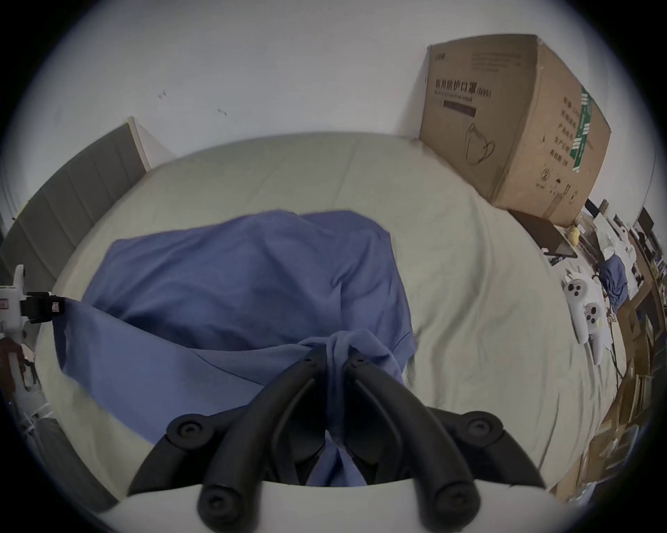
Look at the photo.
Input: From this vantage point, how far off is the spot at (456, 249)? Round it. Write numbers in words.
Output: Twenty-seven centimetres.
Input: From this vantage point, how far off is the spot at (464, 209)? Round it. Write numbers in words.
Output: Thirty-five centimetres.
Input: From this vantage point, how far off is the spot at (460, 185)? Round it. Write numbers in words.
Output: Forty-three centimetres.
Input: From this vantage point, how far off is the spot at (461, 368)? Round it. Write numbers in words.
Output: Sixteen centimetres.
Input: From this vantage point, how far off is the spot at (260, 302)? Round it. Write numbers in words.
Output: Nineteen centimetres.
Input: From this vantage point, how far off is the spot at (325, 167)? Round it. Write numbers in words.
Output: Forty-five centimetres.
